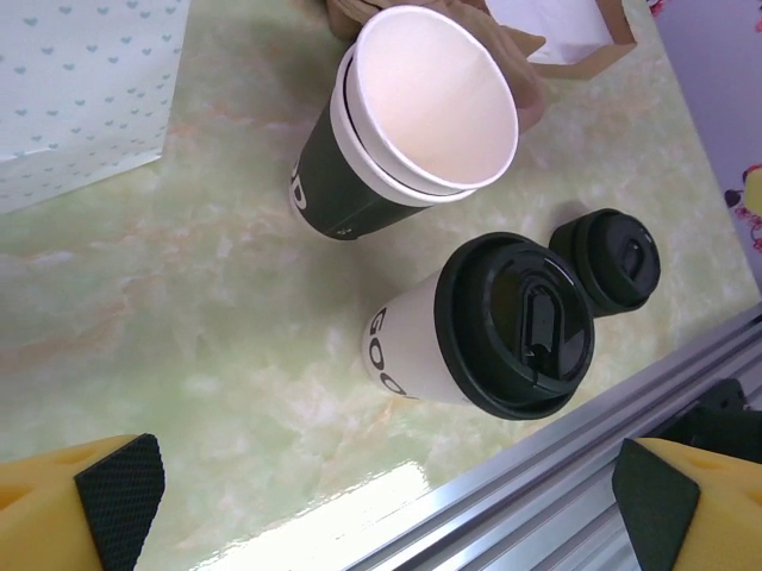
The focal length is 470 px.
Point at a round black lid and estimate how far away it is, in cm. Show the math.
Location: (512, 309)
Endpoints: (468, 252), (562, 405)
Apparent size = √((562 − 468)² + (405 − 252)²) = 180 px
Real size ≈ 8.2 cm
Depth = focal length × real size ÷ apparent size = 470 × 8.2 ÷ 180 = 21.4 cm
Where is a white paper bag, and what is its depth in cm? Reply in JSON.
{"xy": [88, 66], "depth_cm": 16.0}
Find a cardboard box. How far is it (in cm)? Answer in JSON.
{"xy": [586, 32], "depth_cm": 47.6}
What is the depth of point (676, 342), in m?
0.471
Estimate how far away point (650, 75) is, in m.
0.577
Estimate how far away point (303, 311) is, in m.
0.287
